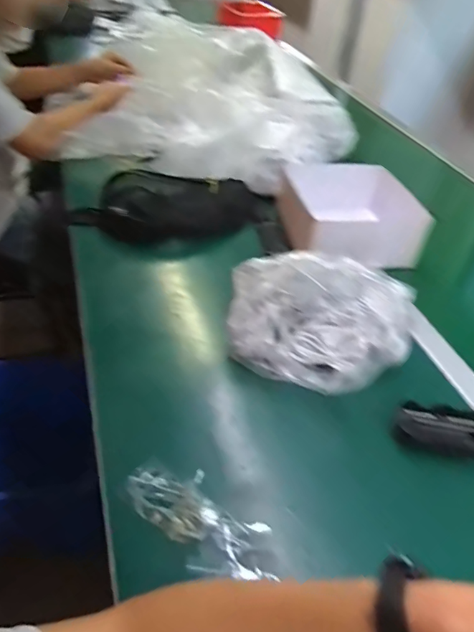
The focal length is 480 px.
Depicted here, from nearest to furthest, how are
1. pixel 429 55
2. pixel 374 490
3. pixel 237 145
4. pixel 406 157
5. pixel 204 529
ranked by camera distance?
pixel 204 529 < pixel 374 490 < pixel 237 145 < pixel 429 55 < pixel 406 157

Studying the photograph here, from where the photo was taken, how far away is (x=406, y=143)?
1.947 meters

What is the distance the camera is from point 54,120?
1.016 m

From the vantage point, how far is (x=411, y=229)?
0.929 m

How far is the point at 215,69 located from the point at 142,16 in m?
0.869

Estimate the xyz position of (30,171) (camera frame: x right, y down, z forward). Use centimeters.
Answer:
(-51.5, -36.1, 119.6)

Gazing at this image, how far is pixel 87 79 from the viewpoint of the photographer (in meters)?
1.336

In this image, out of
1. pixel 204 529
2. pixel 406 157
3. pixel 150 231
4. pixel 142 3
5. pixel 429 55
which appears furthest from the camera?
pixel 142 3

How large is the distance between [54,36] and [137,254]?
1.309 m

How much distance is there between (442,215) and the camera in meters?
2.178

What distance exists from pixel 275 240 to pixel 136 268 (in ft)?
0.853

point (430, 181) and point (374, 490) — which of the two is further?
point (430, 181)

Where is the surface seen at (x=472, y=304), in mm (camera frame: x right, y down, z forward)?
(1078, -52, 2176)

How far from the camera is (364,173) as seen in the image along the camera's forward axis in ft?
2.942

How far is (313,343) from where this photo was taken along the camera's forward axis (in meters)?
0.606

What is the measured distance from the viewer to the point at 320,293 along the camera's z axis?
0.620m

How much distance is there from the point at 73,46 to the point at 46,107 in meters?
0.731

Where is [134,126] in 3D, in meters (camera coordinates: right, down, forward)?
(-0.228, -0.421, 1.066)

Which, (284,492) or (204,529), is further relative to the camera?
(284,492)

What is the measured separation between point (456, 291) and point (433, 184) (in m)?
0.519

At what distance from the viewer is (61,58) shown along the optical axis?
1724 mm

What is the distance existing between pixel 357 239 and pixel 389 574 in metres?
0.696
